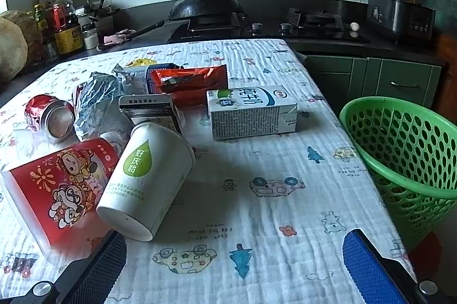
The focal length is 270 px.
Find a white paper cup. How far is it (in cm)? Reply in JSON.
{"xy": [146, 181], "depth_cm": 20.0}
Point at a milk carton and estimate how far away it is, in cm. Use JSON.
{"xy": [251, 112], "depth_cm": 31.6}
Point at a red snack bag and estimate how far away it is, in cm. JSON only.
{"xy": [187, 79], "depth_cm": 34.4}
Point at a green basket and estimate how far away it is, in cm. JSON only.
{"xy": [414, 157], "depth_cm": 47.3}
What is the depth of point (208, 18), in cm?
95.7
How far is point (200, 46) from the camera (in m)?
0.72
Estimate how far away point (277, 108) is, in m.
0.32
